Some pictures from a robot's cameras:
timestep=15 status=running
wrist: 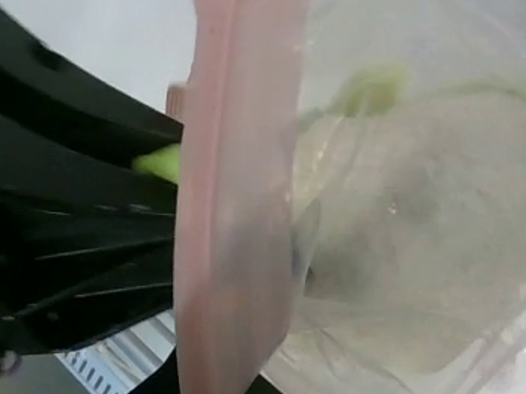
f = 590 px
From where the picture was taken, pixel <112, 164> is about 0.150 meters away.
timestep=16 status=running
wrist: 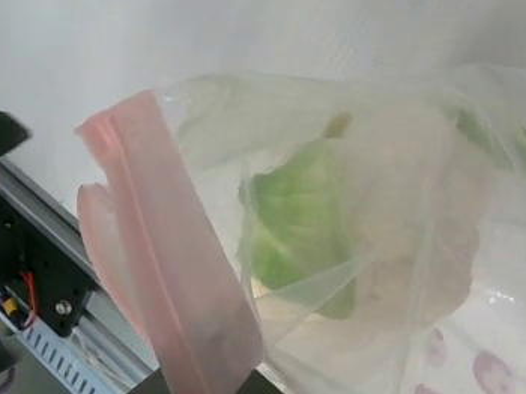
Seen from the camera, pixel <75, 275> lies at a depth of 0.504 meters.
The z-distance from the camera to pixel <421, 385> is 0.398 meters.
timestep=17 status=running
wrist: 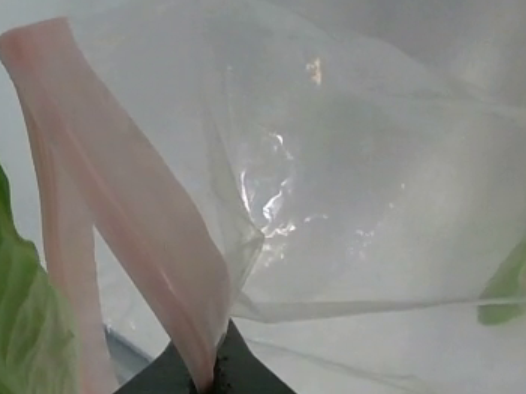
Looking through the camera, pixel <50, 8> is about 0.420 meters away.
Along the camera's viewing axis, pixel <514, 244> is 0.325 meters out.
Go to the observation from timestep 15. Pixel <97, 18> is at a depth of 0.455 meters.
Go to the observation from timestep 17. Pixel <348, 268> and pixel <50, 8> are 0.279 meters apart.
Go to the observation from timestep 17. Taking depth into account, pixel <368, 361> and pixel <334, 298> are 0.050 meters apart.
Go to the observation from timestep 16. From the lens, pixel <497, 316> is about 0.369 meters away.
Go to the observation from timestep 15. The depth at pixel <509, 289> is 0.353 meters.
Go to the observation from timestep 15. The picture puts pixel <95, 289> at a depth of 0.156 meters.
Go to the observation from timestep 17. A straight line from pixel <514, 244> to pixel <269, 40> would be 0.177 meters long.
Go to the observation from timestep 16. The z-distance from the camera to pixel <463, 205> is 0.369 meters.
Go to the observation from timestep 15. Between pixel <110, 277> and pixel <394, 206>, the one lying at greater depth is pixel <394, 206>.
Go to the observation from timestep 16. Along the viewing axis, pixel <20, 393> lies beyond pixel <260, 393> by 0.488 meters.
